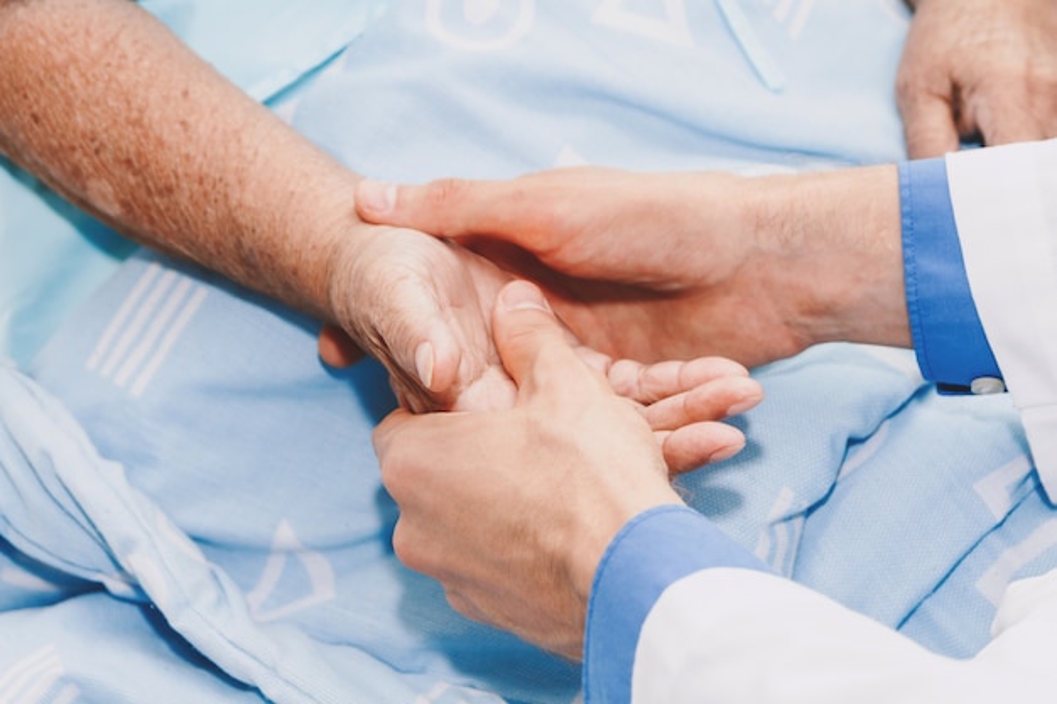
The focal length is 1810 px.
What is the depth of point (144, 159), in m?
0.723
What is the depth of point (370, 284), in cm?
65.9
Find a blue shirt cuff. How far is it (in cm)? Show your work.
Pixel: (939, 284)
Edge pixels: (916, 161), (963, 392)
Size in pixels = sqrt((963 - 916)^2 + (392 - 161)^2) = 236 px
Real size: about 9.0 cm
Distance = focal length * real size / size in pixels = 1810 * 9.0 / 236 = 69.0 cm
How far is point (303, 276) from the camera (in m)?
0.708
